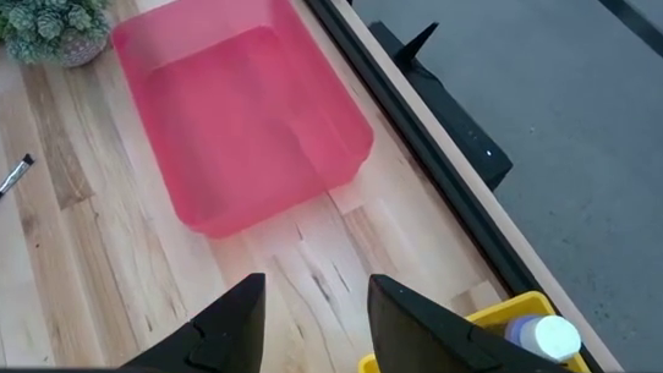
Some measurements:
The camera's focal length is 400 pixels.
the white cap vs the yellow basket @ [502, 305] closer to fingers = white cap
